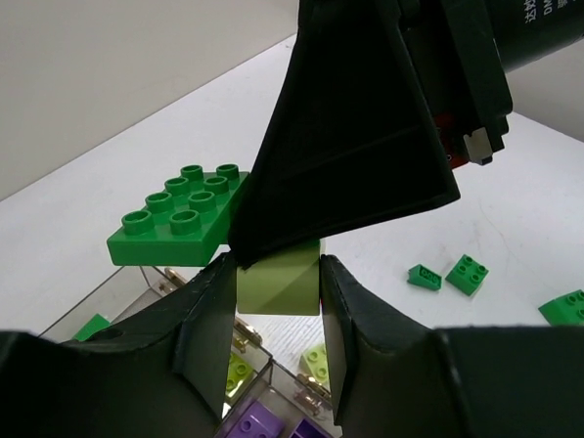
deeper object, point (537, 143) vs point (62, 371): point (537, 143)
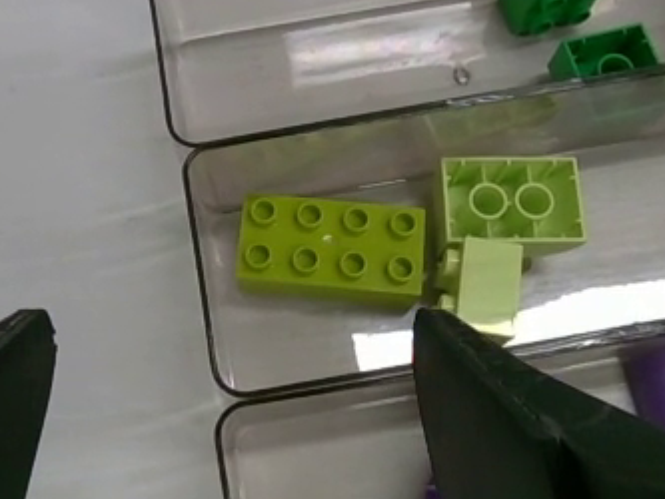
deeper object, point (104, 372) vs point (444, 492): point (104, 372)
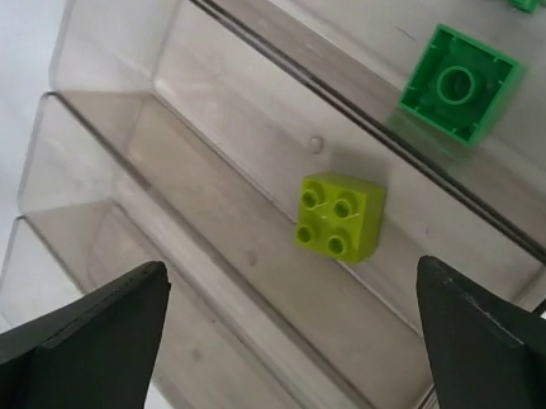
deeper object, point (454, 308) vs point (307, 181): point (307, 181)
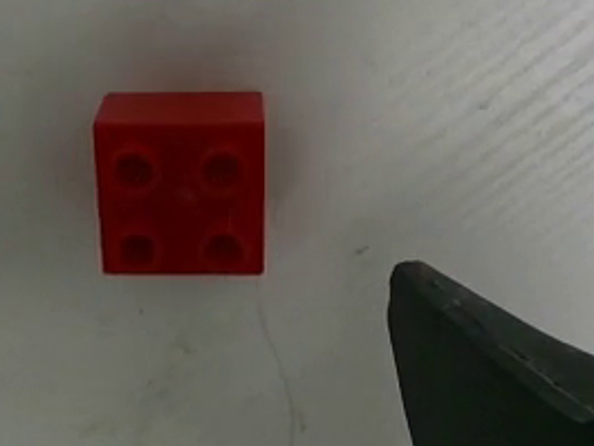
deeper object, point (431, 361) vs point (355, 281): point (355, 281)
